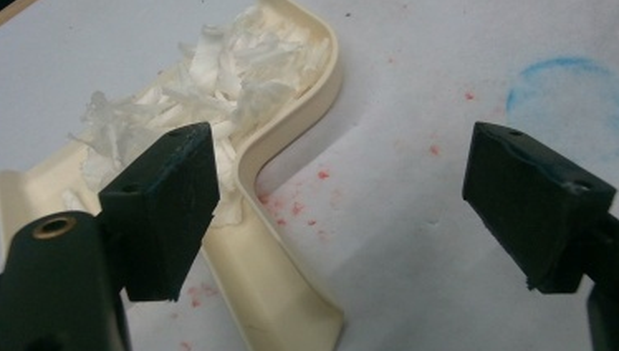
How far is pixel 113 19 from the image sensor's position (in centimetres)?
27.0

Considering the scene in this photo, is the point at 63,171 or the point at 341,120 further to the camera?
the point at 63,171

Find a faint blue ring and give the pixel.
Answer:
[576, 105]

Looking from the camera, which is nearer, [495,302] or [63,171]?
[495,302]

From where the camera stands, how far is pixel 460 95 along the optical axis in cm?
14.8

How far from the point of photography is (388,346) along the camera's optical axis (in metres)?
0.11

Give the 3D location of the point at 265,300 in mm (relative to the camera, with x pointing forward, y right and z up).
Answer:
(134, -16, -46)

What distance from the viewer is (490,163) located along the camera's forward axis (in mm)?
93

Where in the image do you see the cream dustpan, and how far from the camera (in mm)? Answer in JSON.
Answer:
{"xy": [288, 136], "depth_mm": 157}

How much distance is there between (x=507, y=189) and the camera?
0.09 meters

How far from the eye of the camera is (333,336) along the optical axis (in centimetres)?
12.0

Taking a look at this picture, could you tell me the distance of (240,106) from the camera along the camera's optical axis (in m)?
0.14

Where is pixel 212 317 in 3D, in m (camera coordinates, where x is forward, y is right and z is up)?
(0.138, -0.036, -0.053)

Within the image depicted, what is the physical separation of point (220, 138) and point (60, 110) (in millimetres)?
151

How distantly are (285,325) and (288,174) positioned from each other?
0.06m

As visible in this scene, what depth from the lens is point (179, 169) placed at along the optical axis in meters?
0.09

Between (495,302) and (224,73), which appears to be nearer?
(495,302)

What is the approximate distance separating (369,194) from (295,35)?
9.4 centimetres

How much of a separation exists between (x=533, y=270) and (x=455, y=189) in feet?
0.18
